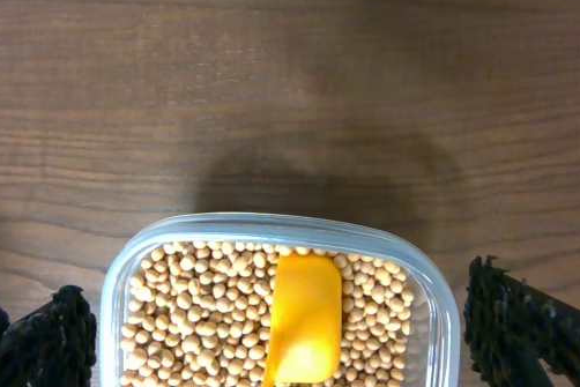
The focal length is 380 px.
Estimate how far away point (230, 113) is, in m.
0.231
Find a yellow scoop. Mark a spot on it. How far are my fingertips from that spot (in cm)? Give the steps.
Where the fingertips would meet: at (266, 314), depth ≈ 9.5 cm
Yellow scoop: at (302, 362), depth ≈ 16.1 cm
Ahead = object depth - fingertip depth = 16.1 - 9.5 = 6.6 cm
Right of the fingertips ≈ 1.5 cm
Down from the fingertips ≈ 4.5 cm
Straight-line distance = √(ahead² + right² + down²) = √(6.6² + 1.5² + 4.5²) = 8.1 cm
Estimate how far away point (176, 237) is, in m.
0.167
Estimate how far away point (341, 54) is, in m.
0.221
